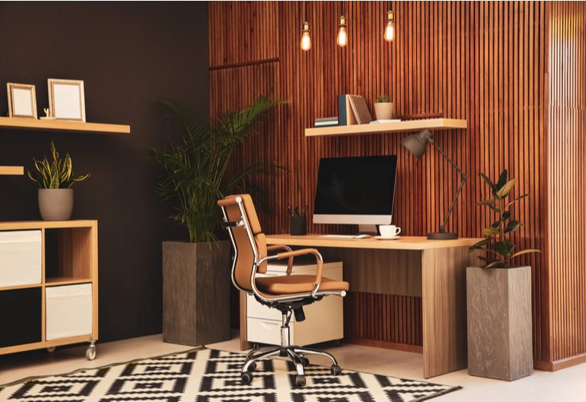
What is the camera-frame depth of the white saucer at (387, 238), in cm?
466.8
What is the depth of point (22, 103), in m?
4.934
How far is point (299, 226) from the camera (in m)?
5.215
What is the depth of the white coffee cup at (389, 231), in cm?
469.5
